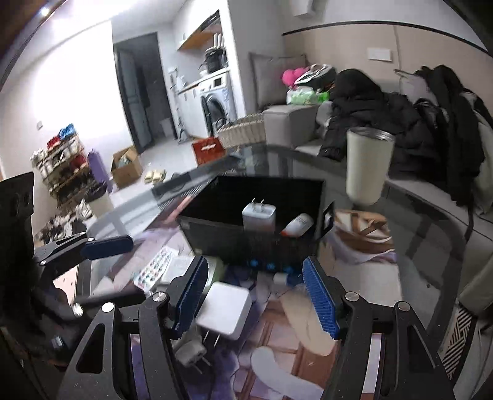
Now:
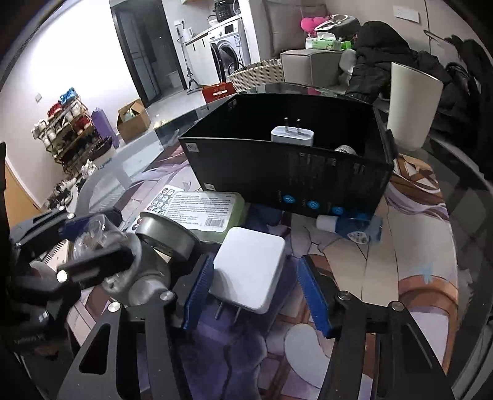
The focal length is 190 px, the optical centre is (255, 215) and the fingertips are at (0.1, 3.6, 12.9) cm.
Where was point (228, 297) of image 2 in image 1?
[210, 327]
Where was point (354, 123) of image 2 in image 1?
[309, 196]
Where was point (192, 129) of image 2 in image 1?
[185, 208]
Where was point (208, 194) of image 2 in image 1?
[197, 257]
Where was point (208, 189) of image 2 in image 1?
[197, 252]
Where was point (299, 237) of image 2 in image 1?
[261, 288]
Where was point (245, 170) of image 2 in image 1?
[222, 243]
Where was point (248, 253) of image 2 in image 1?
[224, 300]
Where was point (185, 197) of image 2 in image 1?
[180, 260]
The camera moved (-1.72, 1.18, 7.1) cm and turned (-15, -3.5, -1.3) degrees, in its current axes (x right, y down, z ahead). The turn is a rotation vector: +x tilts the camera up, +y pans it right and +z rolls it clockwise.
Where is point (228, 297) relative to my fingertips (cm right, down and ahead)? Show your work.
Same point in image 1: (210, 327)
Lens distortion: too large to triangulate
Depth by eye ~ 11.2 cm
Right of the camera ~ -1.7 cm
Down from the camera ~ 5.2 cm
Offset = (right, down, depth) - fingertips = (-1.7, 5.2, 11.2) - (0.1, 3.6, 12.9) = (-1.8, 1.6, -1.7) cm
Between the fingers? maybe
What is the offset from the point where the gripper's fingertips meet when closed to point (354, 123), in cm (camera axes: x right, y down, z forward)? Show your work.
Same point in image 1: (309, 196)
Lens distortion: too large to triangulate
Depth by eye ~ 17.6 cm
Right of the camera ~ 11.3 cm
Down from the camera ~ -10.5 cm
Offset = (right, down, depth) - fingertips = (11.3, -10.5, 17.6) - (0.1, 3.6, 12.9) = (11.2, -14.1, 4.7) cm
Between the fingers? no
